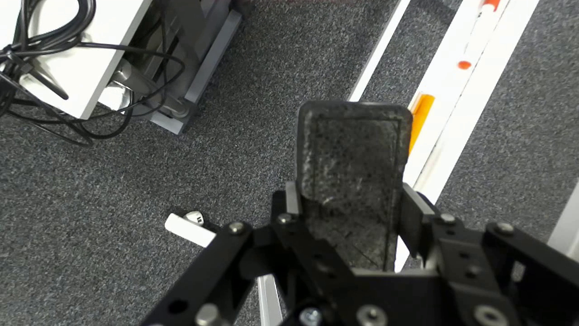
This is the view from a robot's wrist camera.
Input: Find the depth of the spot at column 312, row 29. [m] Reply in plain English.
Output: The distance between the lens and the spot at column 312, row 29 is 1.198 metres.
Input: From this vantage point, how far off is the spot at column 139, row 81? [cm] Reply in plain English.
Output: The distance from the camera to the spot at column 139, row 81 is 53.7 centimetres.
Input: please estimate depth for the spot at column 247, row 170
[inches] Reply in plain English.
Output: The distance between the lens and the spot at column 247, row 170 is 46.9 inches.
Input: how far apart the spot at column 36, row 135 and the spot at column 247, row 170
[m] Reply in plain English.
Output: Measured point to point, the spot at column 36, row 135 and the spot at column 247, row 170 are 0.748 metres apart.
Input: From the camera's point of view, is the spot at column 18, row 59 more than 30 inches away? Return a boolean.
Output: false
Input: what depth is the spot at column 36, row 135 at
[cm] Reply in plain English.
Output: The spot at column 36, row 135 sits 108.9 centimetres from the camera.
